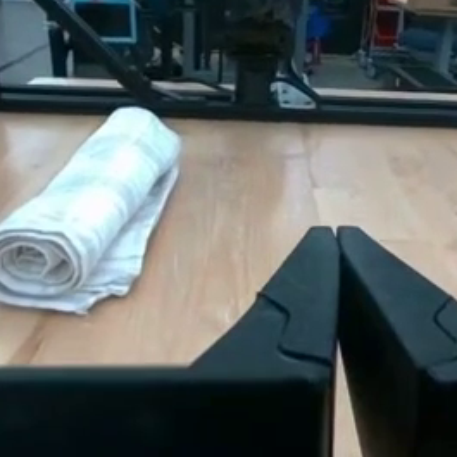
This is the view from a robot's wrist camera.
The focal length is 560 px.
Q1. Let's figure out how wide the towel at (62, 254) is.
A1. approx. 99 mm

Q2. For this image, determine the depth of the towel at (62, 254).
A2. approx. 362 mm

